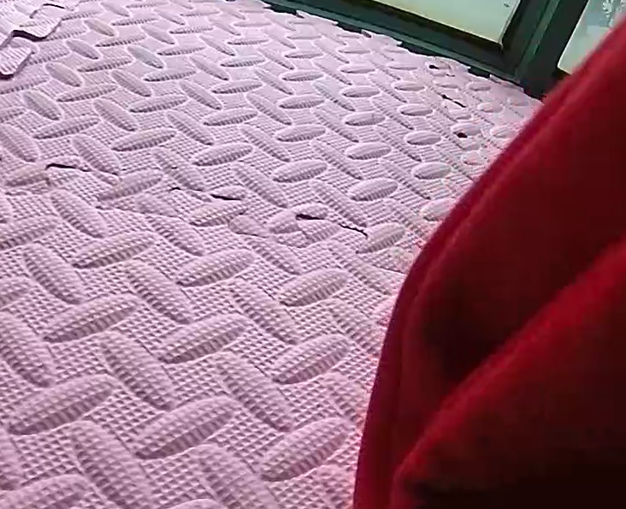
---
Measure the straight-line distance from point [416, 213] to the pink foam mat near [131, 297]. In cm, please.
About 15.5 cm.
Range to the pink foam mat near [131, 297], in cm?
About 21.8 cm.
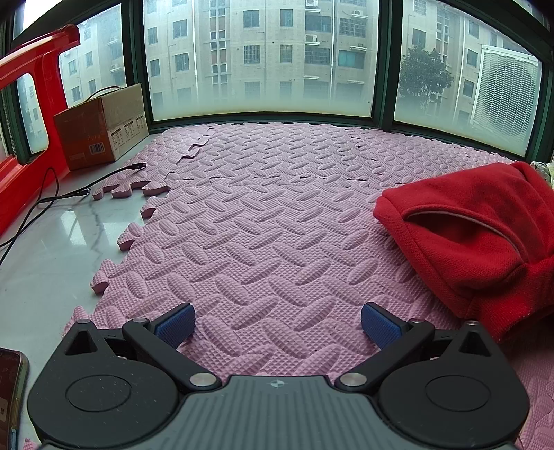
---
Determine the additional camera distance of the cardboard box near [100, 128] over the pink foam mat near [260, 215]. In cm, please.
About 12.9 cm.
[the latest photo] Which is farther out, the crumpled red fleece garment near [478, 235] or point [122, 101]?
Point [122, 101].
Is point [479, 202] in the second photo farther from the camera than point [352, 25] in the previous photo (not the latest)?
No.
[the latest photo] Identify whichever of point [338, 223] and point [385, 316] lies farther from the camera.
Point [338, 223].
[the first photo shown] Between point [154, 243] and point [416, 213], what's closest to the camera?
Point [154, 243].
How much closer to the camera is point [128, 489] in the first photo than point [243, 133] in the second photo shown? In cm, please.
28.6 cm.
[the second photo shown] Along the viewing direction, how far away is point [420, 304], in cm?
About 15.8 cm.
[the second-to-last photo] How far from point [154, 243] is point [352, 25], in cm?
About 35.2 cm.
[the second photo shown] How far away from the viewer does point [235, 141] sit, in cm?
About 41.6 cm.
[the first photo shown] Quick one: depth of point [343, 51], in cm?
About 45.2 cm.
